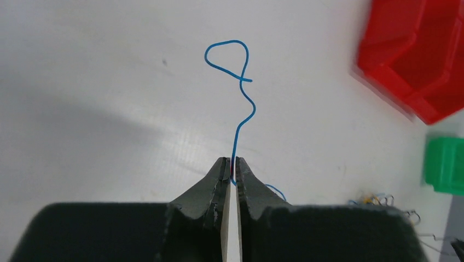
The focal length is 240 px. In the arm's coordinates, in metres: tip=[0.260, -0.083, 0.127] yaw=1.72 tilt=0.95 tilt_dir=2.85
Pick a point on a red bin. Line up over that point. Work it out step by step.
Red bin: at (395, 37)
Going straight down, the gripper lands at: (175, 144)
Offset right in the image: about 0.294 m
Offset up in the image: about 0.145 m
Image right, in the arm's axes = (cos(yaw), sin(yaw)) = (cos(1.72), sin(1.72)) = (-0.149, 0.989)
Image up, in the arm's axes = (-sin(yaw), cos(yaw)) = (-0.989, -0.149)
Move = offset right * image right + offset up * image up = 0.294 * (-0.149, 0.989) + 0.145 * (-0.989, -0.149) = (-0.187, 0.269) m
Goal = tip + move = (0.260, -0.083) + (-0.187, 0.269) = (0.073, 0.186) m
Distance to move = sqrt((-0.187)^2 + 0.269^2) = 0.328 m
Lined up to begin with (within 0.02 m)? 0.328 >= 0.02, so no
